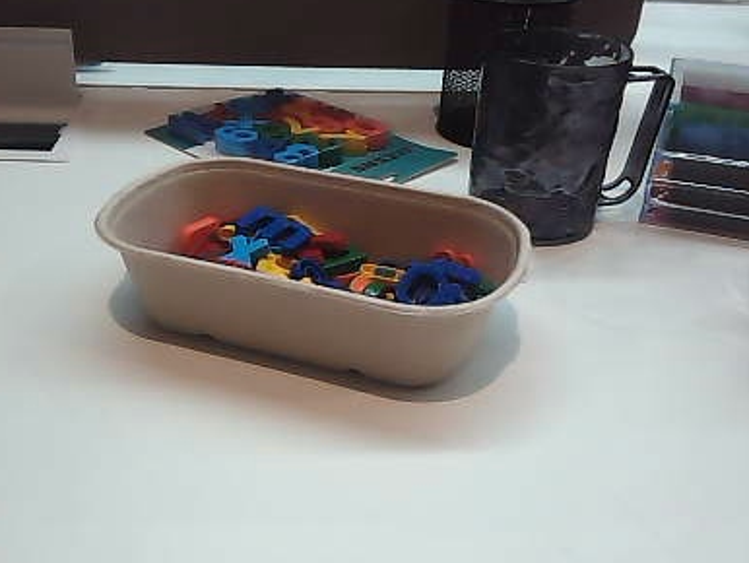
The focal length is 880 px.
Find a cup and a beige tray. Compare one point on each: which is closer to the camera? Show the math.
Cup: pixel (553, 82), depth ≈ 44.0 cm
Beige tray: pixel (402, 344), depth ≈ 34.7 cm
Comparison: 34.7 < 44.0
Closer to the camera: beige tray
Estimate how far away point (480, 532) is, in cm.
30.2
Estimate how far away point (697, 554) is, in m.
0.297
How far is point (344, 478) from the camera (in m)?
0.323
